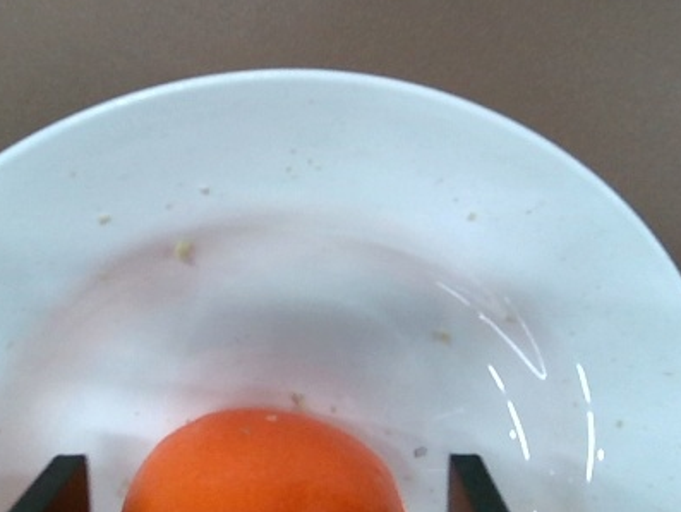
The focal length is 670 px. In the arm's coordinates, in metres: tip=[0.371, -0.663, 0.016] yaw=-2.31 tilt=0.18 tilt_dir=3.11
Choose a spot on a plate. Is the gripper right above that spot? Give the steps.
Plate: at (357, 249)
Where the gripper would land: (269, 474)
Offset right in the picture ≈ 0.025 m
Offset up in the picture ≈ 0.053 m
Picture right, in the arm's axes = (cos(yaw), sin(yaw)) = (cos(-2.31), sin(-2.31)) = (-0.674, -0.739)
Picture up, in the arm's axes = (-sin(yaw), cos(yaw)) = (0.739, -0.674)
Move = offset right × picture right + offset up × picture up = 0.025 × (-0.674, -0.739) + 0.053 × (0.739, -0.674) = (0.022, -0.054) m
Goal = tip + move = (0.371, -0.663) + (0.022, -0.054) = (0.393, -0.717) m
Distance to move = √(0.022² + (-0.054)²) = 0.058 m
Lined up (within 0.02 m)? 0.058 ≥ 0.02, so no
